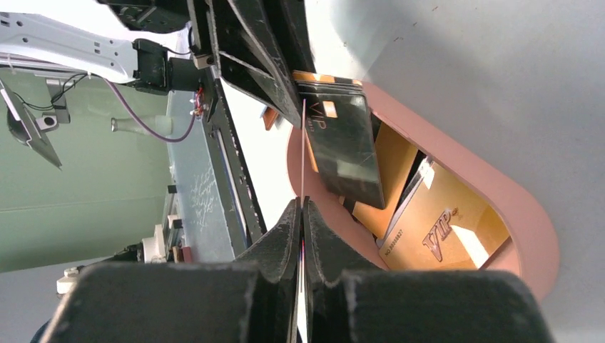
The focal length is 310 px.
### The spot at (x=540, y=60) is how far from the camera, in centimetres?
Looks like 14.2 centimetres.

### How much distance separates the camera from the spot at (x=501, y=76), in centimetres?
I'd say 15.6 centimetres.

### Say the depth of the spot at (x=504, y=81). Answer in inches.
About 6.1 inches.

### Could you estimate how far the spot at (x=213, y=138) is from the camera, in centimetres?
Roughly 58.3 centimetres.

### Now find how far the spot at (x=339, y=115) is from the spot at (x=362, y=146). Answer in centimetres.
Around 2.4 centimetres.

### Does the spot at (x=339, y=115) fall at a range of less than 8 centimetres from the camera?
No.

